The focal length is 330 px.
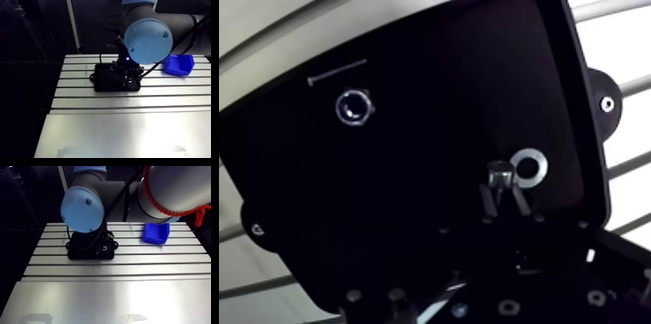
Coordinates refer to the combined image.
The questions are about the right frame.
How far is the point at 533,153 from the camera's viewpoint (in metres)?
0.173

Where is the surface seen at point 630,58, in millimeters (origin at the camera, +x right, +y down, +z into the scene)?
(114, -61, 162)

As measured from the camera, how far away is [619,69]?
0.164 m

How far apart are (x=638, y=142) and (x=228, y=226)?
0.282 m

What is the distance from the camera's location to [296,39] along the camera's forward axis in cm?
15.6

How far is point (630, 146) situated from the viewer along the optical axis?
18.2 cm

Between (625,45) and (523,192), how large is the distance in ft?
0.348

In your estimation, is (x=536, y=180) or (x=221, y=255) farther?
(x=221, y=255)

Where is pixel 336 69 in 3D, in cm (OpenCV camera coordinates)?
(-4.8, -4.5, 15.2)

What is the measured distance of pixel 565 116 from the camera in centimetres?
16.6

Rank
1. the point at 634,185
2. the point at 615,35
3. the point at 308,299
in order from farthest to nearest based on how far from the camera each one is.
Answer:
the point at 308,299, the point at 634,185, the point at 615,35

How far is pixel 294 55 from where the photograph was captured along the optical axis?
15.9 centimetres

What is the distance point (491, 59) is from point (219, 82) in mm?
155

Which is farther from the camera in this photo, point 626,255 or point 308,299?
point 308,299

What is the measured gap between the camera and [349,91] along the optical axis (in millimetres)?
155

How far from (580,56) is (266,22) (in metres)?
0.165

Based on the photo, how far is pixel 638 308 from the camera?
3.24 inches
